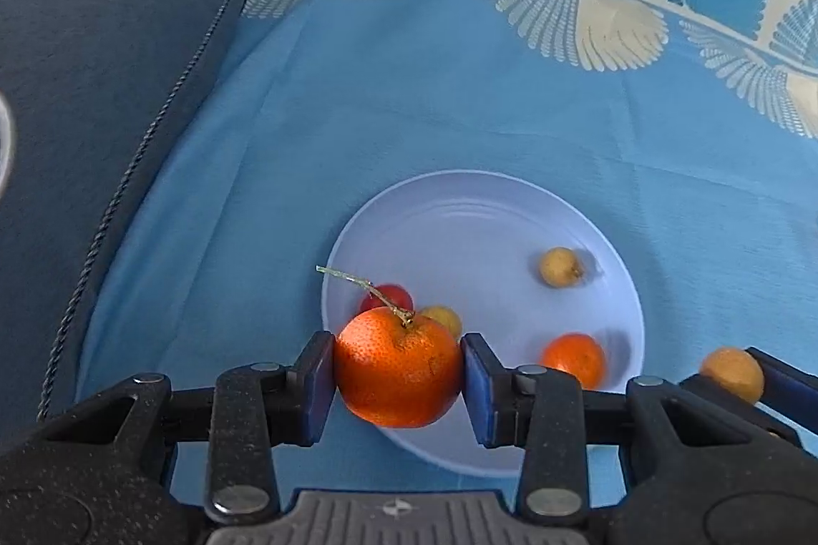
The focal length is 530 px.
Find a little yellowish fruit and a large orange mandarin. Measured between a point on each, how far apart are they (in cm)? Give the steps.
Little yellowish fruit: at (560, 269), depth ≈ 31.7 cm
Large orange mandarin: at (398, 375), depth ≈ 12.7 cm
Offset in the image plane ≈ 9.9 cm
Depth offset = 31.7 - 12.7 = 19.0 cm
Distance = sqrt(offset in the image plane^2 + depth offset^2) = sqrt(9.9^2 + 19.0^2) = 21.4 cm
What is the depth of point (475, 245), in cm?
33.4
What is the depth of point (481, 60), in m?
0.439
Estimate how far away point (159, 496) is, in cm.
5.8
